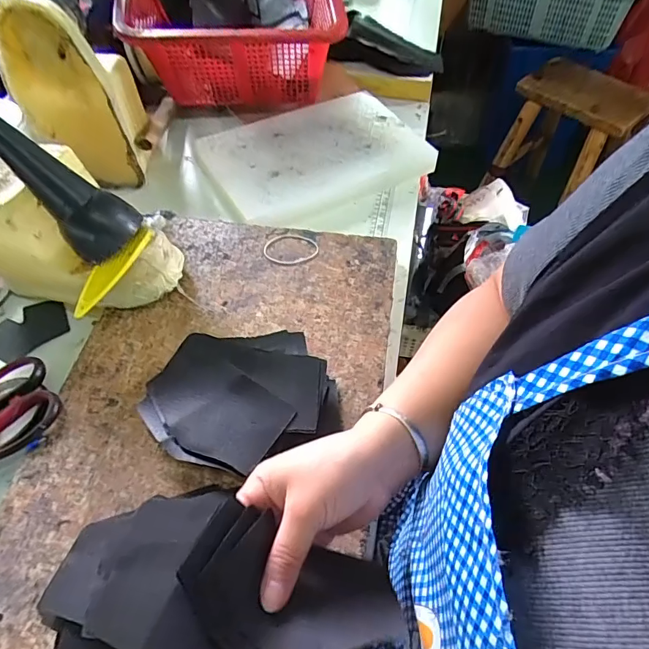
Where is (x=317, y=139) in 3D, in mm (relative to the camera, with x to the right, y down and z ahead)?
(-6, -258, 668)

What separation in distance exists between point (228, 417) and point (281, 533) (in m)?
0.147

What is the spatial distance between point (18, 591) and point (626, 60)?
1.889 m

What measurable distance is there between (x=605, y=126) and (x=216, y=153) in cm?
110.3

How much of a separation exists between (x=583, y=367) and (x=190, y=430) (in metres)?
0.301

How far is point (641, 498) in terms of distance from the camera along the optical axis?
14.5 cm

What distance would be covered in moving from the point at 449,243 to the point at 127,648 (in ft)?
2.786

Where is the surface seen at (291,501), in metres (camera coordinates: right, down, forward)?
(-0.019, 0.106, 0.253)

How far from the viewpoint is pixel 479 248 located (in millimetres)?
855

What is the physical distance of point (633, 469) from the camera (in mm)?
149

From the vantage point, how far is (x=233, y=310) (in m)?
0.482

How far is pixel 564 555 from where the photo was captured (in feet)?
0.510

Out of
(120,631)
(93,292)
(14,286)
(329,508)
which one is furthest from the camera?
(14,286)

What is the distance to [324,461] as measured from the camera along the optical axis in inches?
10.48

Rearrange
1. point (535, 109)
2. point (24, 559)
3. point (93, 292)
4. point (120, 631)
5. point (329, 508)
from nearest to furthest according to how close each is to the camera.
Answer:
point (329, 508)
point (120, 631)
point (24, 559)
point (93, 292)
point (535, 109)

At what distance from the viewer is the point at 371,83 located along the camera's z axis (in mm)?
780

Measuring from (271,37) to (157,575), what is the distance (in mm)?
619

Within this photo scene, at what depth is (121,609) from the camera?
11.48 inches

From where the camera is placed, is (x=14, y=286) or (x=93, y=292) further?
(x=14, y=286)

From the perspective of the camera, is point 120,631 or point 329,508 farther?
point 120,631

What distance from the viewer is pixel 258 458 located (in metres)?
0.355

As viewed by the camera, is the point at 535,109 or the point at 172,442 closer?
the point at 172,442

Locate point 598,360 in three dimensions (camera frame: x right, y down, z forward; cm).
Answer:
(11.1, 1.5, 16.9)
